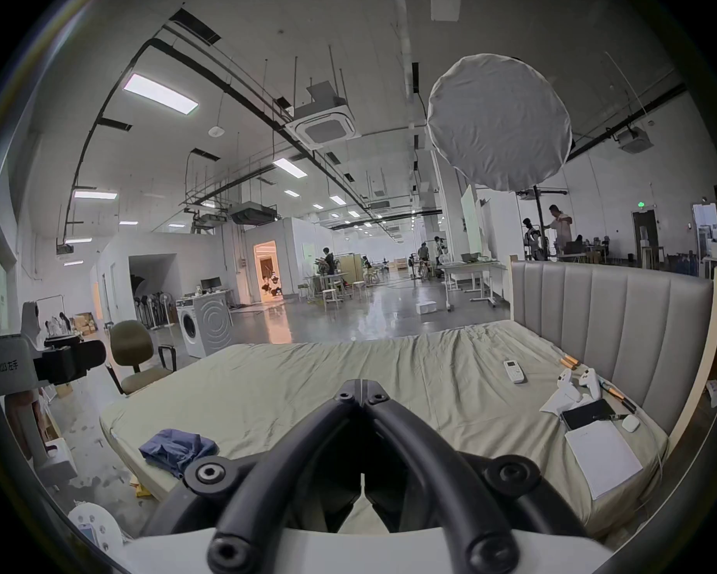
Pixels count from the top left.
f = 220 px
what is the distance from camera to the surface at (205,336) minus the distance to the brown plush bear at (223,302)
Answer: This photo doesn't show any brown plush bear.
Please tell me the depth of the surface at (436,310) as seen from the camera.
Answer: Around 3.55 meters.
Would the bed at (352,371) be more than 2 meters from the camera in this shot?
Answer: No.
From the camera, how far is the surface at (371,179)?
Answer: Around 8.15 meters.
